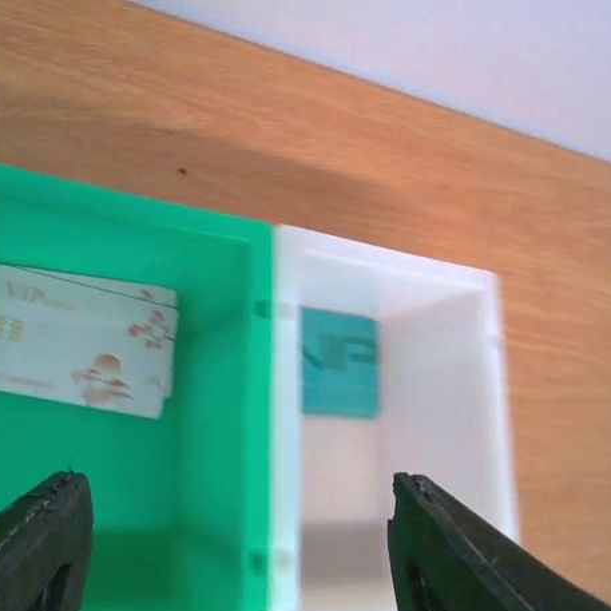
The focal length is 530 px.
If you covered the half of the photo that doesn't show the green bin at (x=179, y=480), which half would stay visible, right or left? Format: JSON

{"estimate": "left"}

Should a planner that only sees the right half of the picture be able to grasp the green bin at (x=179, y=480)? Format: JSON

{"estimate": "no"}

